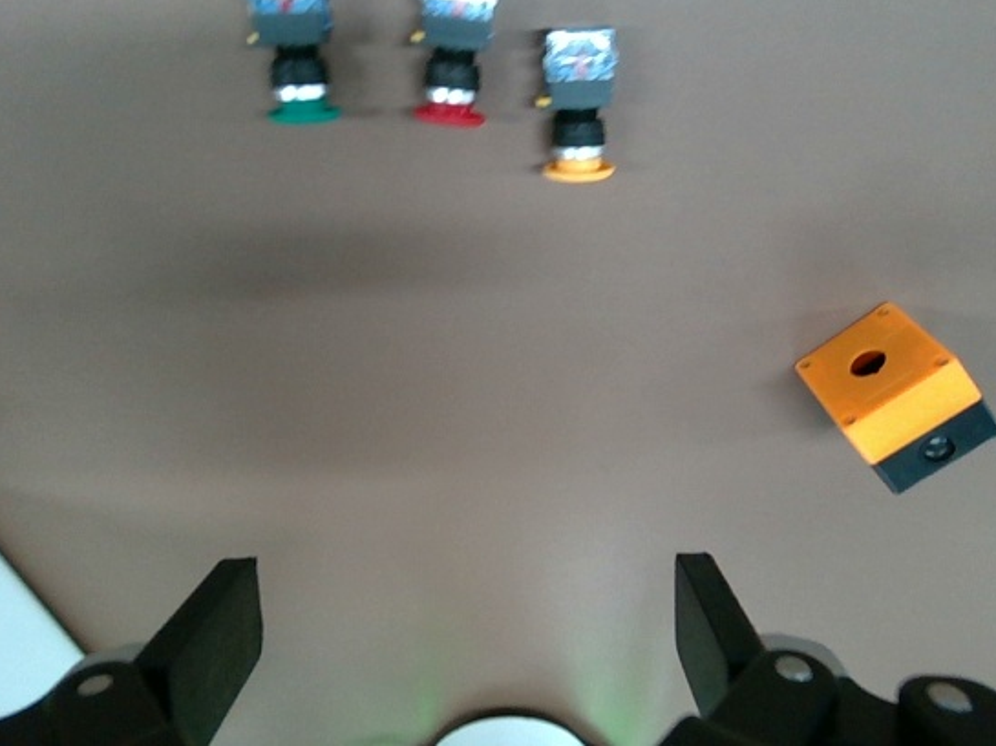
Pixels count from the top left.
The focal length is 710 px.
Question: How far laterally do the gripper fingers have to travel to be aligned with the orange box seen at (887,395)?
(A) left 22.5 centimeters (B) right 22.5 centimeters
Answer: B

Question: distance from camera to the orange box seen at (887,395)?
(A) 18.1 centimeters (B) 39.9 centimeters (C) 26.9 centimeters (D) 12.2 centimeters
Answer: B

